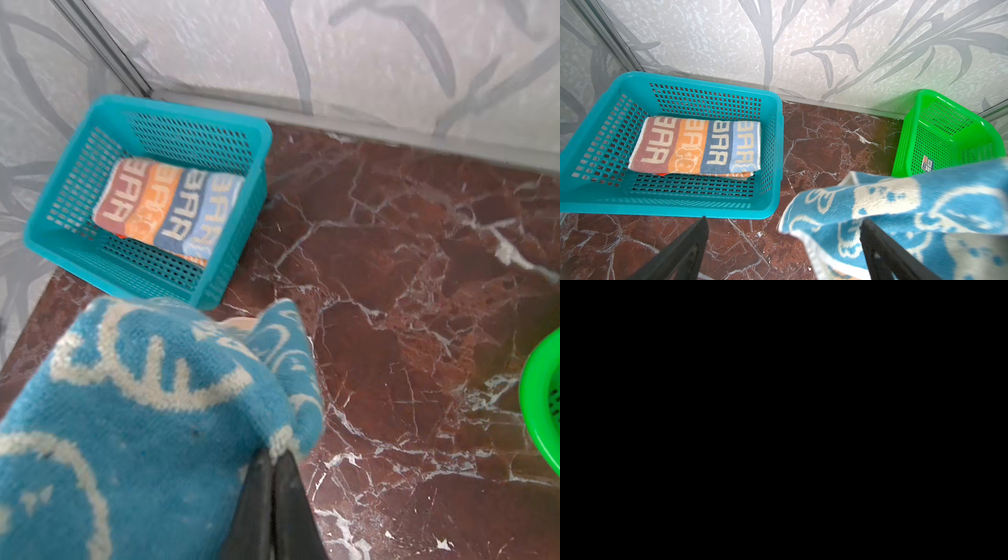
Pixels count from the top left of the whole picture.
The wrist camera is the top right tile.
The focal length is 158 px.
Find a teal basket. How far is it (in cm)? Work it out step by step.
Pixel: (773, 155)
Endpoints: (669, 216), (674, 76)
Apparent span = sqrt((674 - 669)^2 + (216 - 76)^2) = 140 px
True span ≈ 27.2 cm
Depth = focal length * true span / apparent span = 158 * 27.2 / 140 = 30.7 cm
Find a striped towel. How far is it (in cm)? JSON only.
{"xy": [695, 145], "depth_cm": 36.4}
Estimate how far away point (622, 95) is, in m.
0.328
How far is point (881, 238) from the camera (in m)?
0.075
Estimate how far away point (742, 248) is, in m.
0.326
